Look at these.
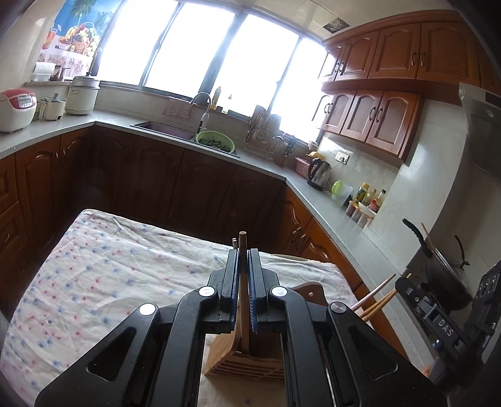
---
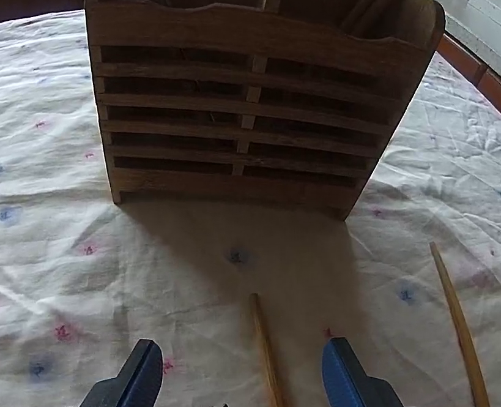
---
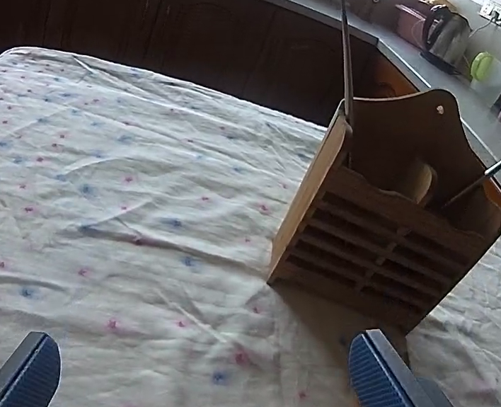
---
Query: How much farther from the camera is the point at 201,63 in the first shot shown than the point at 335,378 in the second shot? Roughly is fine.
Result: 55 in
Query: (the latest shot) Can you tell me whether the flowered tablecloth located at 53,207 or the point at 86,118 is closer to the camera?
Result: the flowered tablecloth located at 53,207
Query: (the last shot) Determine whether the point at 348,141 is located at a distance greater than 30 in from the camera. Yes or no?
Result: no
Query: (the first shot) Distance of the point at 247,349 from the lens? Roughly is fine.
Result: approx. 6 in
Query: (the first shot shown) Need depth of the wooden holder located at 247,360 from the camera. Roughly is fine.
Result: approx. 6 in
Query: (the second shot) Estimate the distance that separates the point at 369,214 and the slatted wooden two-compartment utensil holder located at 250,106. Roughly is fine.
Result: approx. 4 in
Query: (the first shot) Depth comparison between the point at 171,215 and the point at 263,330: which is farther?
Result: the point at 171,215
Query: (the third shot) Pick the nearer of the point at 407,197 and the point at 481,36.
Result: the point at 407,197
